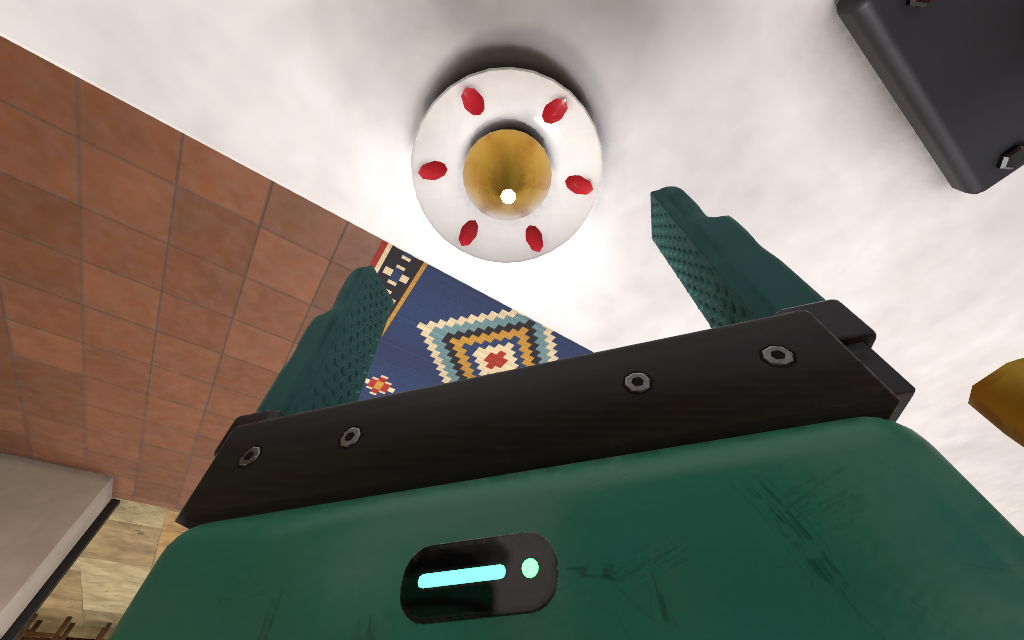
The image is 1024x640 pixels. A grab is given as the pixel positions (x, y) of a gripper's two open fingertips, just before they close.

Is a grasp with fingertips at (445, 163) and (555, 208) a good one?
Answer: Yes

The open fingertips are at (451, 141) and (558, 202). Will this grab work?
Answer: Yes

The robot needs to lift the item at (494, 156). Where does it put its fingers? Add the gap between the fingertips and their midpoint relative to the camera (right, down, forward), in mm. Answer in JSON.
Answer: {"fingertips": [[452, 161], [560, 187]], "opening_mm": 65, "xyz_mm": [-3, -86, 220]}

